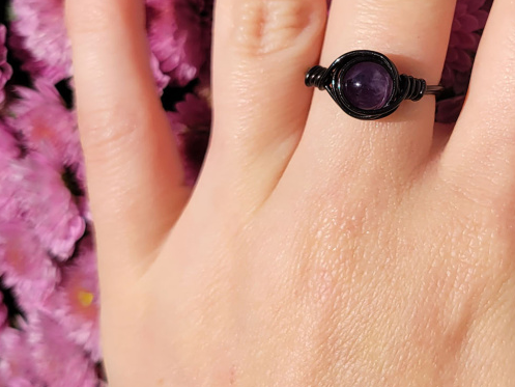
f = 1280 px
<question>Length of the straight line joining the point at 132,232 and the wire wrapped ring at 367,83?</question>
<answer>around 5.5cm</answer>
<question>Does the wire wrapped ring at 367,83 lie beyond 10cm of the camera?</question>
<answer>yep</answer>
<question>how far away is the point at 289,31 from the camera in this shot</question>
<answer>around 22.1cm</answer>
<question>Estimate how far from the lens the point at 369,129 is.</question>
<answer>around 21.3cm</answer>
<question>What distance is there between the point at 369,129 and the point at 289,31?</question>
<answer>around 2.3cm</answer>
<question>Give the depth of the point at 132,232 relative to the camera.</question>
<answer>around 23.2cm</answer>
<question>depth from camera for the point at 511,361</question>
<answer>around 21.1cm</answer>
